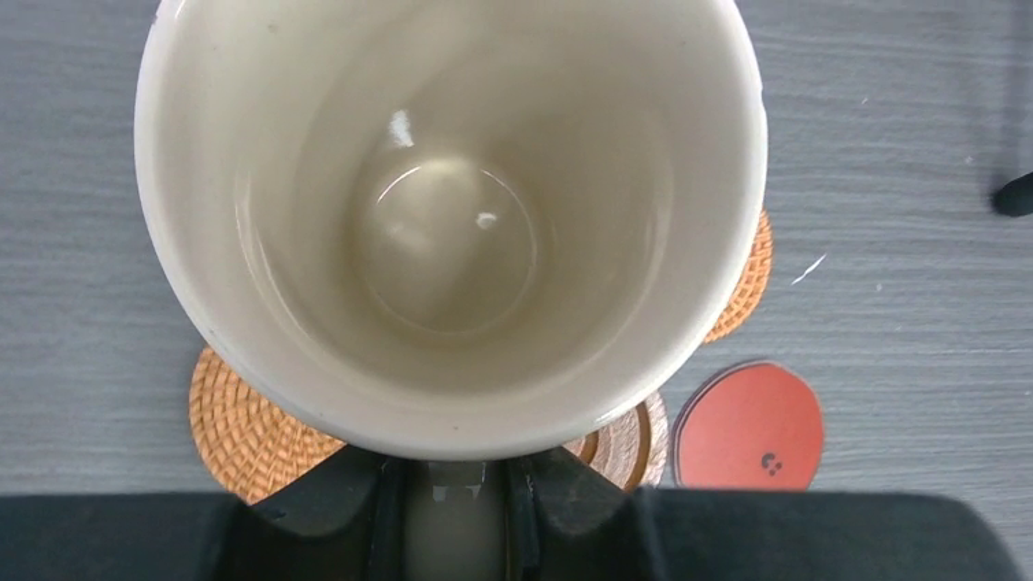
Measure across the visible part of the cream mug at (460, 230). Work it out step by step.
Physical size ≈ 8.6 cm
Opposite edges: (150, 230), (754, 230)
Size in pixels = 754 - 150 = 604 px
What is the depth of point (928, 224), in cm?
31.6
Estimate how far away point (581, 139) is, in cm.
12.6
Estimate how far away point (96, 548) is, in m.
0.032
